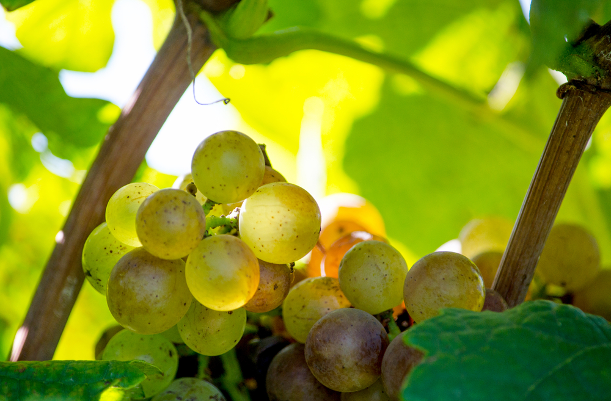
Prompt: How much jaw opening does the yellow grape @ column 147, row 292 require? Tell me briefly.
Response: The yellow grape @ column 147, row 292 measures 0.015 m across.

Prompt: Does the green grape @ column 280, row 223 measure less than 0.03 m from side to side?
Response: yes

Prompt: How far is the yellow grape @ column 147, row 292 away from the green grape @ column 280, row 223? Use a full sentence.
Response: A string stretched from the yellow grape @ column 147, row 292 to the green grape @ column 280, row 223 would measure 0.026 m.

